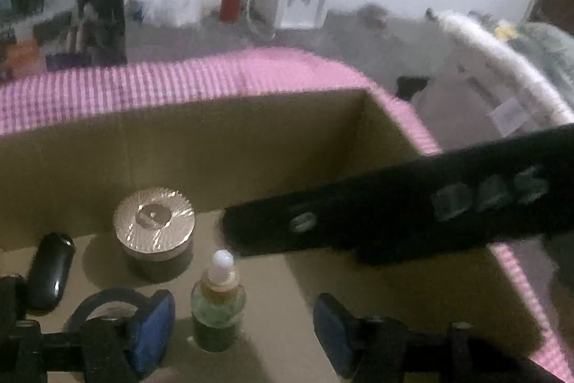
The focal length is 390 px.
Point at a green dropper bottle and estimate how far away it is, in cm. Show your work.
Pixel: (216, 309)
Endpoints: (191, 301), (245, 301)
Apparent size = 245 − 191 = 54 px
Real size ≈ 2.9 cm
Distance = focal length × real size ÷ apparent size = 390 × 2.9 ÷ 54 = 20.9 cm
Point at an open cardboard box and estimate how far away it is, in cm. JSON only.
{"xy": [150, 146], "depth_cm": 25.3}
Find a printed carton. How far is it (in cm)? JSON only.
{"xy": [45, 0], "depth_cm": 79.4}
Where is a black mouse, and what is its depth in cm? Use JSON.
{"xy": [51, 272], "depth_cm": 25.3}
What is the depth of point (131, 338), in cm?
9.8
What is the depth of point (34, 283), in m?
0.246
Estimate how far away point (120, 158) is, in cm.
25.1
